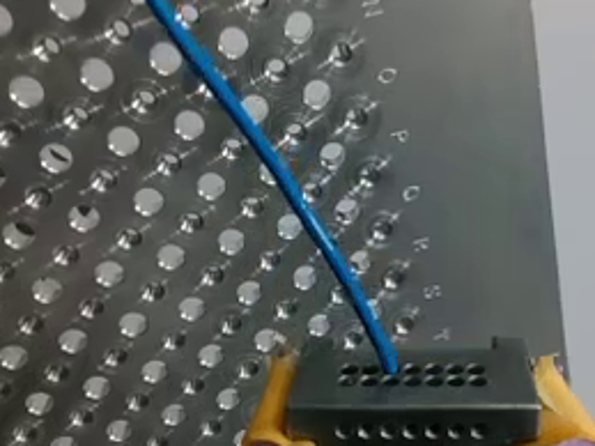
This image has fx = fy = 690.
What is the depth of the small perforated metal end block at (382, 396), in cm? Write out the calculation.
Physical size ≈ 4.0 cm
Opposite edges: (290, 396), (536, 396)
Apparent size = 536 - 290 = 246 px
Distance = focal length × physical size / apparent size = 690 × 4.0 / 246 = 11.2 cm
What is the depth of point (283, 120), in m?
0.216
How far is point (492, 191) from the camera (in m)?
0.241
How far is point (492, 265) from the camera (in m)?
0.254
